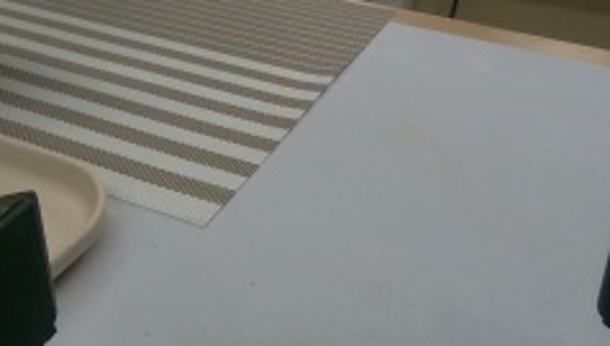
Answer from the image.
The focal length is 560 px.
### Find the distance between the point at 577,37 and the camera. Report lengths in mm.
1447mm

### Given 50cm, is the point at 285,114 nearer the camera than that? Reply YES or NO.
YES

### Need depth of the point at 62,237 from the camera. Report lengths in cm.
19.6cm

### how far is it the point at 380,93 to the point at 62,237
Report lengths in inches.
7.6in

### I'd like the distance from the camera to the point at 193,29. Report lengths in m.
0.379m

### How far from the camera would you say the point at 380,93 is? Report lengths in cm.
32.2cm

